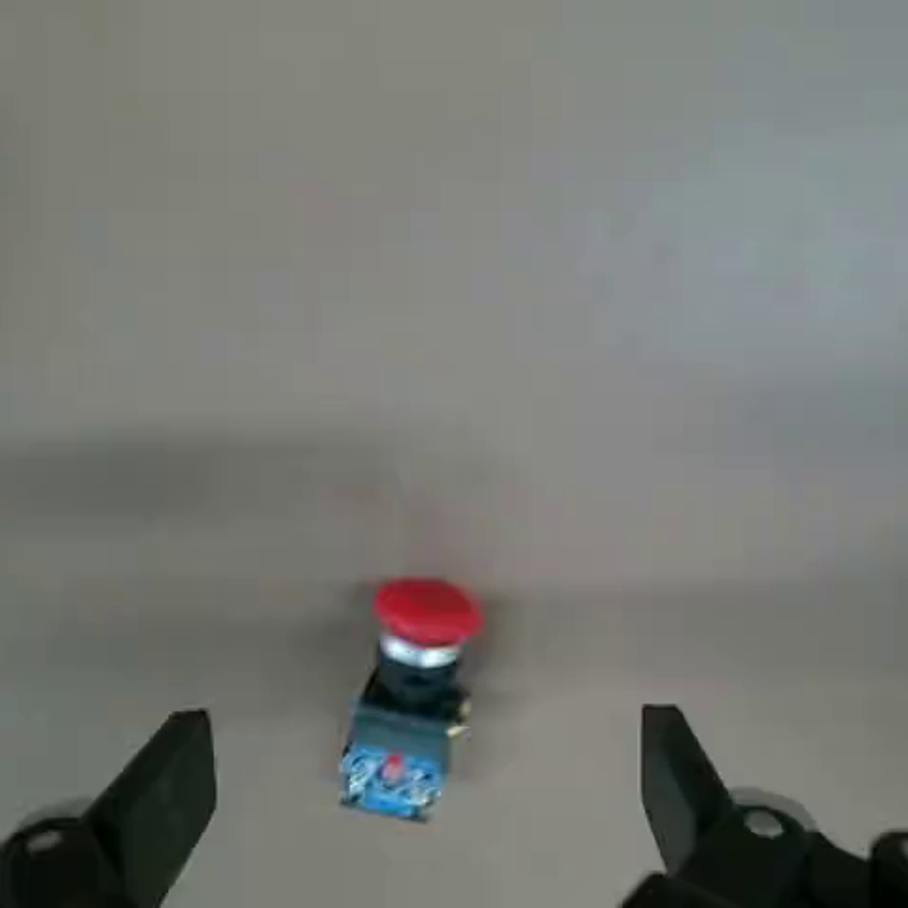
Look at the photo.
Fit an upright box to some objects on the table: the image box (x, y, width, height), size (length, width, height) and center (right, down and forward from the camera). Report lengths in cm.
1. red emergency stop button: [375, 579, 109, 68], [3.5, 1.7, 2.8], [-0.8, 5.4, 25.8] cm

